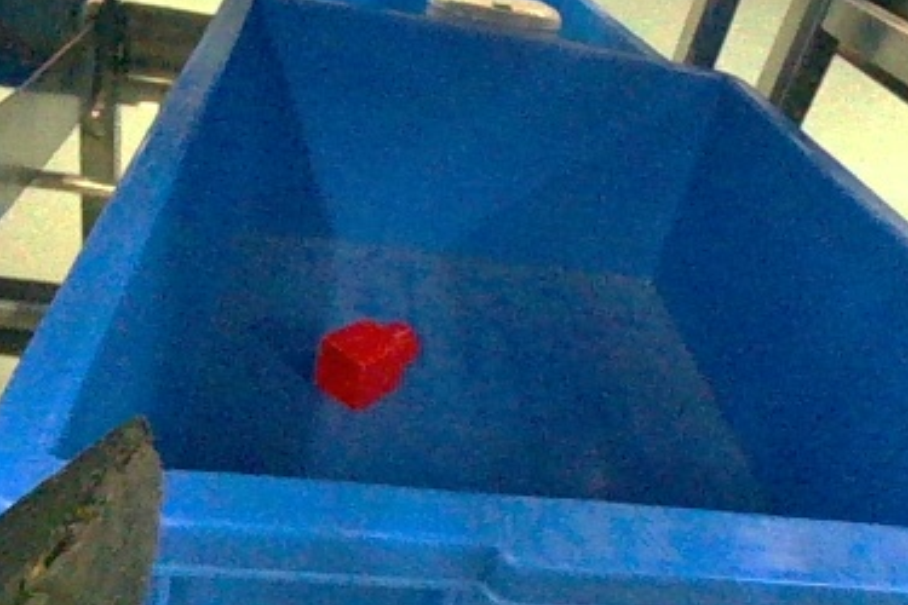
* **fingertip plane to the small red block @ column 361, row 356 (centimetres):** 34
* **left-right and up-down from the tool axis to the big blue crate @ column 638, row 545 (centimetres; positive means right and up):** 3, -10
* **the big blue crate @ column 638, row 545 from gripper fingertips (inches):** 5
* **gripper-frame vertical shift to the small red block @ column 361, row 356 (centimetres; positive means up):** -25
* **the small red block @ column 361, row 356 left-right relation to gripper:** left
